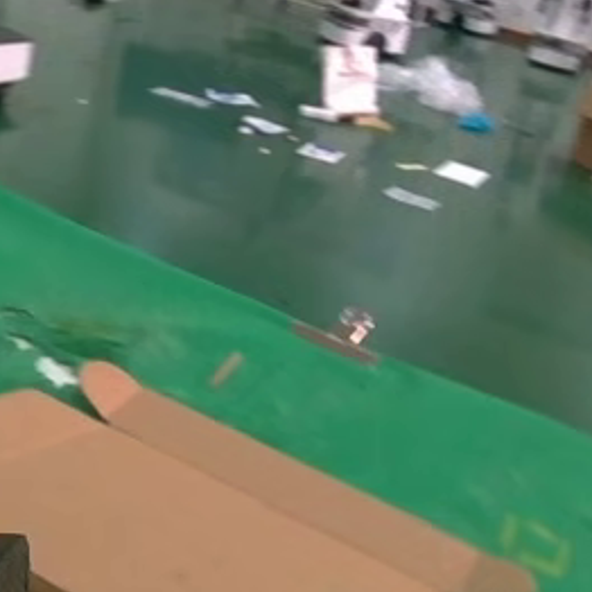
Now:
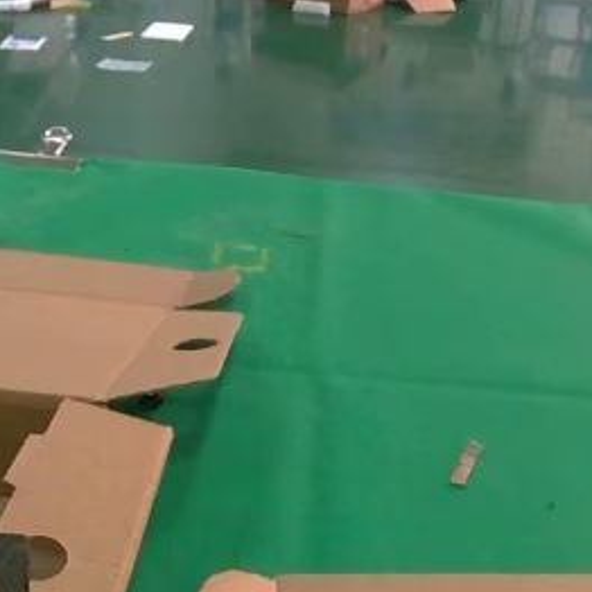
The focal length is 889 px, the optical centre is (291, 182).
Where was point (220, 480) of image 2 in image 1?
out of view
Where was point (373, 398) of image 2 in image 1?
out of view
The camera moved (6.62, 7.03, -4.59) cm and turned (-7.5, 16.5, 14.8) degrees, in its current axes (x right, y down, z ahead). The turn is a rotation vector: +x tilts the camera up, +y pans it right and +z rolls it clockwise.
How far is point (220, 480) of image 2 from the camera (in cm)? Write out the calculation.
In image 1: out of view, so can't triangulate
Depth ~ 42.9 cm
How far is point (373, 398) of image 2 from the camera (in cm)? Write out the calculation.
In image 1: out of view, so can't triangulate
Depth ~ 49.5 cm
